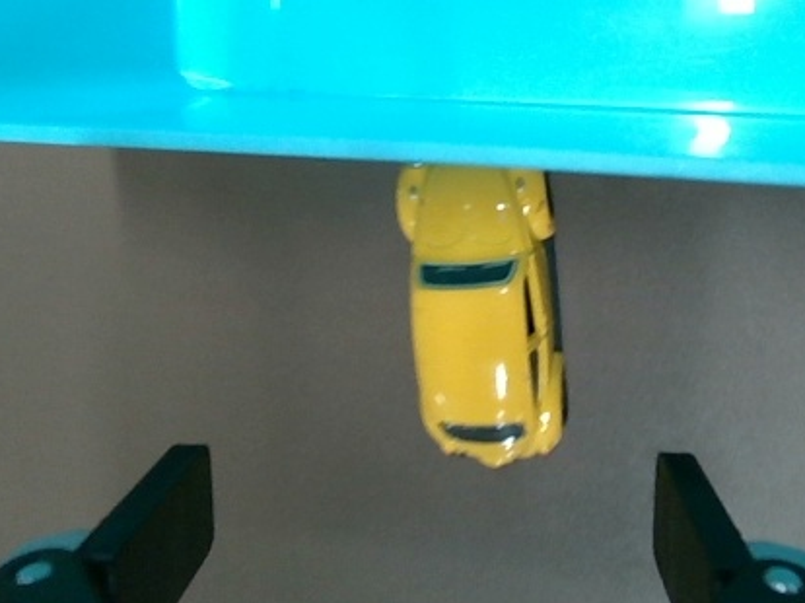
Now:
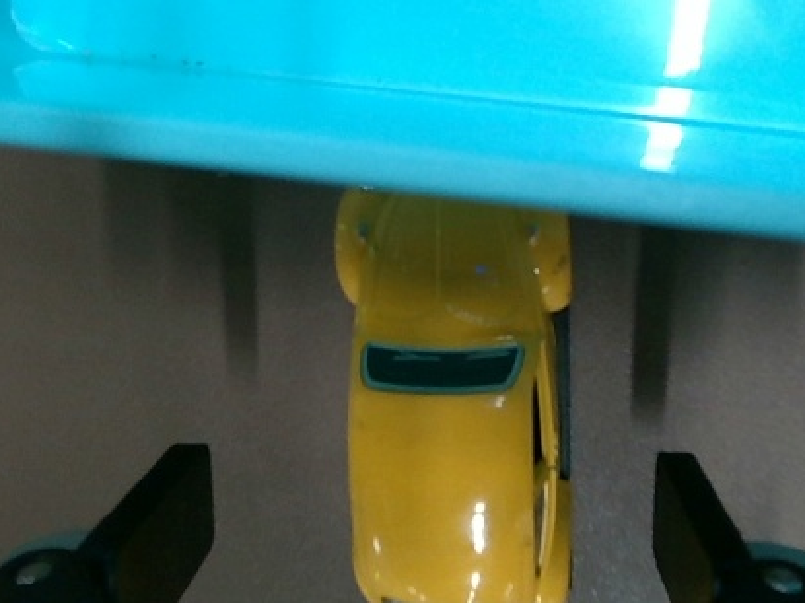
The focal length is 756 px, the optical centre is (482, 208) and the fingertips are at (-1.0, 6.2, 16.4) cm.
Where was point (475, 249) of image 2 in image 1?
[485, 198]
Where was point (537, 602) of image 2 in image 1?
[538, 423]
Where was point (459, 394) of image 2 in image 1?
[478, 289]
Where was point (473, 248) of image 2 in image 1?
[484, 197]
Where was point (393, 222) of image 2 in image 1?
[433, 184]
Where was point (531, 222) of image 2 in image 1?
[520, 178]
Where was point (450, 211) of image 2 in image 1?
[468, 177]
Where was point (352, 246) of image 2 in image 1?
[408, 202]
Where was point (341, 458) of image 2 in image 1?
[407, 337]
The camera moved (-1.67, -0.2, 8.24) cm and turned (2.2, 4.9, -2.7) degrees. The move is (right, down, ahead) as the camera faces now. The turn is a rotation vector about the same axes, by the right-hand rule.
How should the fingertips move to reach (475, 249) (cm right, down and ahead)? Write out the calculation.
Same point in image 1: (485, 198)
Lens distortion: small
With the camera's turn undone = (485, 198) rotated by (-2.2, -4.9, 2.7) degrees = (420, 226)
Disparity in x = 420 − 475 = -55 px
Pixels from centre = 420 − 482 = -62 px
Depth = (focal length × move right − pixels from centre × move ahead) / disparity = (756 × (-1.67) − (-62) × 8.24) / (-55) = (-1262.52 − (-510.88)) / (-55) = -751.64 / (-55) = 13.7 cm
Right of the camera = (x − centre x) × depth / focal length = (475 − 482) × 13.7 / 756 = -0.1 cm
Down from the camera = (y − centre y) × depth / focal length = (249 − 208) × 13.7 / 756 = 0.7 cm
From the fingertips = (right, down, depth) − fingertips = (-0.1, 0.7, 13.7) − (-1.0, 6.2, 16.4) = (0.9, -5.5, -2.7) cm
Is that point where the fingertips would close? no
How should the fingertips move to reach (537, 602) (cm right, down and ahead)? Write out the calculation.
Same point in image 1: (538, 423)
Lens distortion: small
With the camera's turn undone = (538, 423) rotated by (-2.2, -4.9, 2.7) degrees = (463, 455)
Disparity in y = 455 − 602 = -147 px
Pixels from centre = 455 − 208 = 247 px
Depth = (focal length × move down − pixels from centre × move ahead) / disparity = (756 × (-0.2) − 247 × 8.24) / (-147) = (-151.2 − 2035.28) / (-147) = -2186.48 / (-147) = 14.9 cm
Right of the camera = (x − centre x) × depth / focal length = (537 − 482) × 14.9 / 756 = 1.1 cm
Down from the camera = (y − centre y) × depth / focal length = (602 − 208) × 14.9 / 756 = 7.8 cm
From the fingertips = (right, down, depth) − fingertips = (1.1, 7.8, 14.9) − (-1.0, 6.2, 16.4) = (2.1, 1.6, -1.5) cm
Is that point where the fingertips would close? maybe
